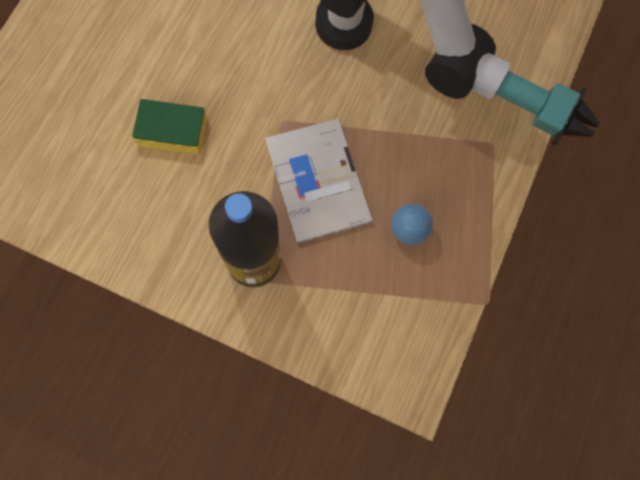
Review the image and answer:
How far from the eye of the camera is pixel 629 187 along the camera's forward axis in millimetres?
1763

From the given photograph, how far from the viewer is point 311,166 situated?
3.417 feet

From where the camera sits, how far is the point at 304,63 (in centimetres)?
110.1

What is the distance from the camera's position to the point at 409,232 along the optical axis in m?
0.976

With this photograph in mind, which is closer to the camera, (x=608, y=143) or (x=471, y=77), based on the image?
(x=471, y=77)

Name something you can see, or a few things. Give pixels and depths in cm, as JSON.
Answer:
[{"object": "ball", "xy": [412, 224], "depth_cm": 97.2}, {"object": "bottle", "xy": [247, 237], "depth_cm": 75.0}]

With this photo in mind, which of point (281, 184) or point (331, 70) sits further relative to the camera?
point (331, 70)

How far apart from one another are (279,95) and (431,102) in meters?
0.268

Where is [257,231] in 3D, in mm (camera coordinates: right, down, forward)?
(-76, -10, 752)

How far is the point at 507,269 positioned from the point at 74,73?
1.180 meters

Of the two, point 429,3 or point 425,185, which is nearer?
point 429,3

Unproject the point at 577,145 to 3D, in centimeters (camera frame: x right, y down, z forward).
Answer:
(74.3, -27.3, 178.6)

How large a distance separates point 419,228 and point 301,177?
21.6 centimetres

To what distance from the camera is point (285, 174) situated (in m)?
1.036

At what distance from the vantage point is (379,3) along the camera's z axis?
44.76 inches

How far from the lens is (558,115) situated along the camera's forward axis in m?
0.940

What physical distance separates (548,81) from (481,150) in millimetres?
188

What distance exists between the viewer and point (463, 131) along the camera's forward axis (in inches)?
42.70
